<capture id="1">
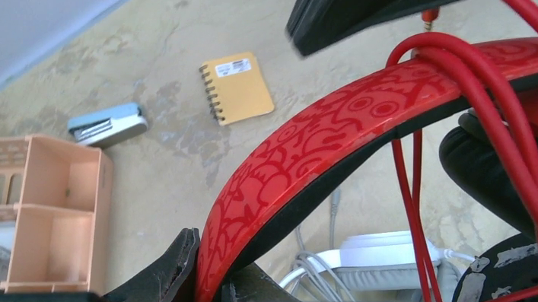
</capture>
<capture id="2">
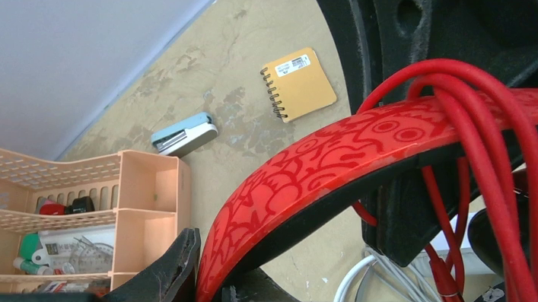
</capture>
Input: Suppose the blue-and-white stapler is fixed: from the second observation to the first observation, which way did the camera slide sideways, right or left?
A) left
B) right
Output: B)
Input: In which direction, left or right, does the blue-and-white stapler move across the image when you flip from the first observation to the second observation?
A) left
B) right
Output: B)
